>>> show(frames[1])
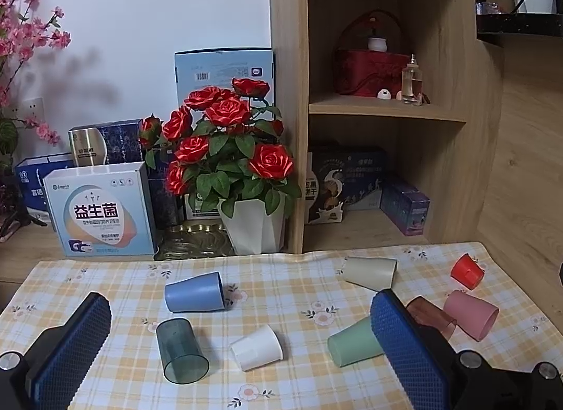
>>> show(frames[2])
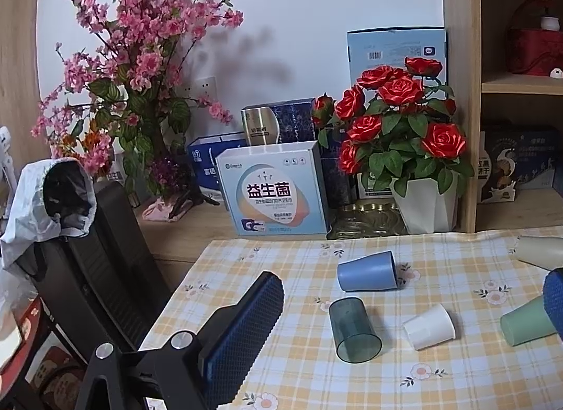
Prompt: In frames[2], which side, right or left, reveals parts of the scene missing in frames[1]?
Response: left

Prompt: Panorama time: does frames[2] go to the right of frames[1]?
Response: no

